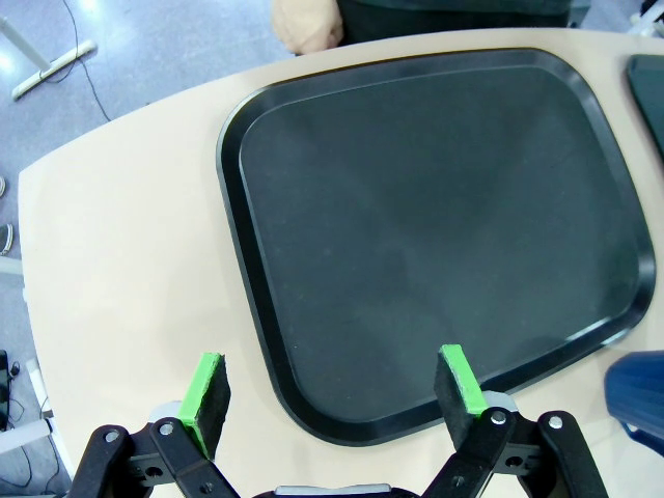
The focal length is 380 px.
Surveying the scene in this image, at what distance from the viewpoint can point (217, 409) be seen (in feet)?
0.41

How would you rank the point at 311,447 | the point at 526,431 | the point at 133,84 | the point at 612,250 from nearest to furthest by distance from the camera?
the point at 526,431, the point at 311,447, the point at 612,250, the point at 133,84

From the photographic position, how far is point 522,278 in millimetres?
255

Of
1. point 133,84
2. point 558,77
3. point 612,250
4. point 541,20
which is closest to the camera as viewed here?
point 612,250

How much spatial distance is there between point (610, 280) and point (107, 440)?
350 millimetres

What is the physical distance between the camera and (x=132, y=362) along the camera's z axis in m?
0.24

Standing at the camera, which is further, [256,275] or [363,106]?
[363,106]

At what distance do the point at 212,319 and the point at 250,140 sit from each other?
0.13 metres

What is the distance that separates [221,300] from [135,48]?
4.937 feet

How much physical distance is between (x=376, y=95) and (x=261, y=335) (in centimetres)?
19.5

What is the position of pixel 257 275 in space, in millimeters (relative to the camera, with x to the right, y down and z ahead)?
(-48, 13, 244)

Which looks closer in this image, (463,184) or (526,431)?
(526,431)

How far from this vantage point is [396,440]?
0.786ft

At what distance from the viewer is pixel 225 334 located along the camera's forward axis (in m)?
0.25

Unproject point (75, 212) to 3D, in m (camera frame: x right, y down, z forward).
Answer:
(-0.208, -0.035, 0.254)

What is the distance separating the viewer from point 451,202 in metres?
0.26

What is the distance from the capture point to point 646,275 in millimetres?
254

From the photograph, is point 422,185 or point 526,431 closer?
point 526,431

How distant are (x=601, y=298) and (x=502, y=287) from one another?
0.10 m

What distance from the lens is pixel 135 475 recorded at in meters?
0.09

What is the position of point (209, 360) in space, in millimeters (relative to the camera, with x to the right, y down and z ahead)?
(-46, 39, 132)

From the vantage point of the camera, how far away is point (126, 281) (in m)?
0.25

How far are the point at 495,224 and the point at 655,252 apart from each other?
0.640 ft
